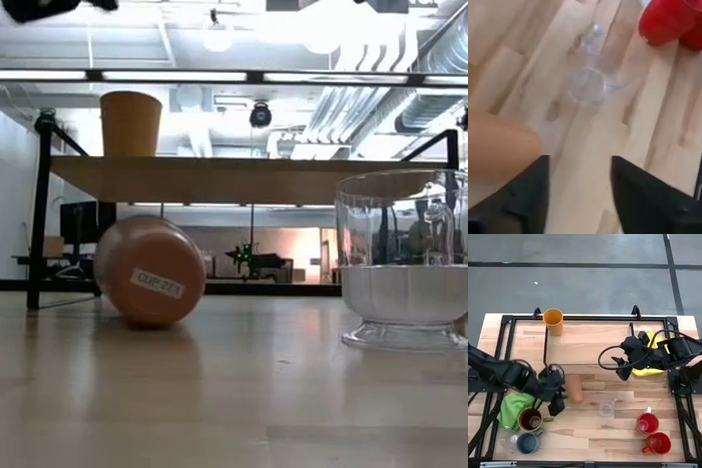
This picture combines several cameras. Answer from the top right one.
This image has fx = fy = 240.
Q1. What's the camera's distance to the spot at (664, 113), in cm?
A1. Around 40.8 centimetres

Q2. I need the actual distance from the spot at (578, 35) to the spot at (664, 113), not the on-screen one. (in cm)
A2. Around 18.5 centimetres

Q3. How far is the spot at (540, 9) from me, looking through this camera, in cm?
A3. Around 38.2 centimetres

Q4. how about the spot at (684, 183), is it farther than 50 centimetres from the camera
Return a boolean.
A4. False

